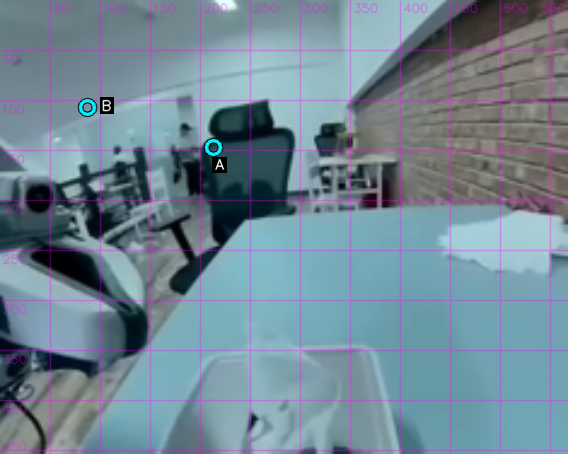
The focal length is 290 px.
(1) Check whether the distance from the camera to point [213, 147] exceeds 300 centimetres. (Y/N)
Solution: N.
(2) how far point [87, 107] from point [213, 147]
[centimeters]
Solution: ~489 centimetres.
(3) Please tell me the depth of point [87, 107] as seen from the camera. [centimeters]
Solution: ~491 centimetres.
